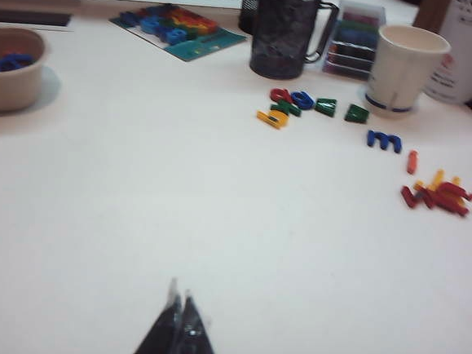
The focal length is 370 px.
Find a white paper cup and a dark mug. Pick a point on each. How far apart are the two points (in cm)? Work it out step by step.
White paper cup: pixel (403, 67), depth ≈ 38.1 cm
Dark mug: pixel (285, 35), depth ≈ 43.9 cm
Offset in the image plane ≈ 12.1 cm
Depth offset = 43.9 - 38.1 = 5.8 cm
Total distance = √(offset in the image plane² + depth offset²) = √(12.1² + 5.8²) = 13.4 cm
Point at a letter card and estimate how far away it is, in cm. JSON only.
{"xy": [174, 28], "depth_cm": 54.4}
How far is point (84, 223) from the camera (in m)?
0.27
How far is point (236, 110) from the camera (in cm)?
40.7
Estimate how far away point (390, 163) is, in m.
0.36
